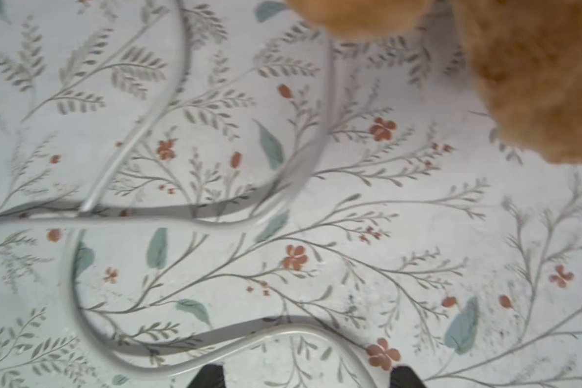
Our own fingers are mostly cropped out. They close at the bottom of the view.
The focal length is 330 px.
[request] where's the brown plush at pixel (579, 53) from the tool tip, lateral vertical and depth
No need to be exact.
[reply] 84 millimeters to the right, 80 millimeters up, 48 millimeters forward
